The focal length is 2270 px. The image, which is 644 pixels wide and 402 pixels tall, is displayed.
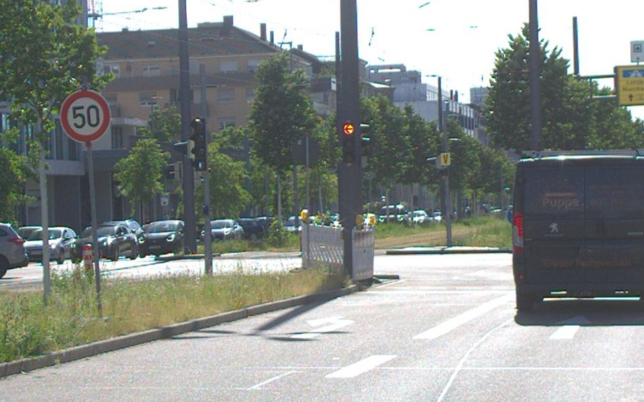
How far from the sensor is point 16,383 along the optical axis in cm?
1962

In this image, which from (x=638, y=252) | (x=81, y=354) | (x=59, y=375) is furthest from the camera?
(x=638, y=252)

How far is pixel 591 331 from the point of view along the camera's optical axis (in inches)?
1058

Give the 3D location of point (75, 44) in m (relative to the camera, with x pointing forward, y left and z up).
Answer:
(32.81, 3.57, 2.25)

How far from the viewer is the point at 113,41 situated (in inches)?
1285

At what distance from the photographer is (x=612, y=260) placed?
31.3m

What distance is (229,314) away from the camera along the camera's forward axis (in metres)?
29.4

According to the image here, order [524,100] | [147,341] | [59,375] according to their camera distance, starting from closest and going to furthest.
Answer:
[59,375] → [147,341] → [524,100]

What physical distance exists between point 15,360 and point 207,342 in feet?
16.2

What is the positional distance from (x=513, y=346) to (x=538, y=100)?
5589 centimetres

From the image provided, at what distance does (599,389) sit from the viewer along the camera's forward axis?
18.6 m

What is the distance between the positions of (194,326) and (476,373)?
699 centimetres

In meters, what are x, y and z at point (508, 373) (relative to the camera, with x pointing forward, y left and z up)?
(20.54, -1.69, -1.55)

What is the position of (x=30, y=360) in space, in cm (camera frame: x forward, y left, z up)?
(2088, 269, -146)

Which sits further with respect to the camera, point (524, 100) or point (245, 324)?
point (524, 100)

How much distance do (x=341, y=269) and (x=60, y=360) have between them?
20.0 m

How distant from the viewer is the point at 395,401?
17602mm

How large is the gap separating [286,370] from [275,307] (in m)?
10.5

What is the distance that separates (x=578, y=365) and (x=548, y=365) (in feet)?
0.97

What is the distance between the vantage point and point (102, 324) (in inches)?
961

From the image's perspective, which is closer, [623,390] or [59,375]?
[623,390]

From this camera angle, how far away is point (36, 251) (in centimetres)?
5855

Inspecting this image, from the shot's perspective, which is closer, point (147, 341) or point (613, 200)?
point (147, 341)
